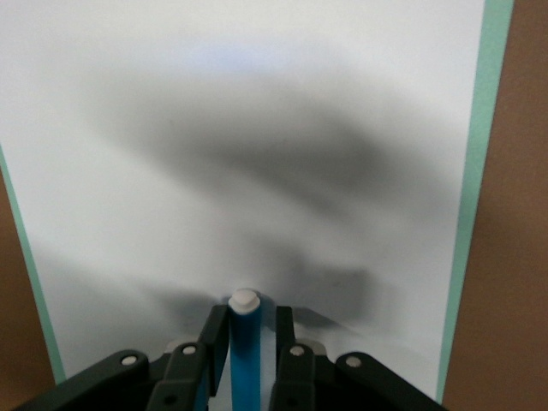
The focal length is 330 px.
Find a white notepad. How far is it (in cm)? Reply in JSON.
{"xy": [282, 129], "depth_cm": 14.2}
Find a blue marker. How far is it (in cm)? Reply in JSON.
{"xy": [245, 346], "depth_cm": 16.9}
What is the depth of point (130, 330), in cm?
18.1
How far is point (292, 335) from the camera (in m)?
0.132
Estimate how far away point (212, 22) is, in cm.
13.3
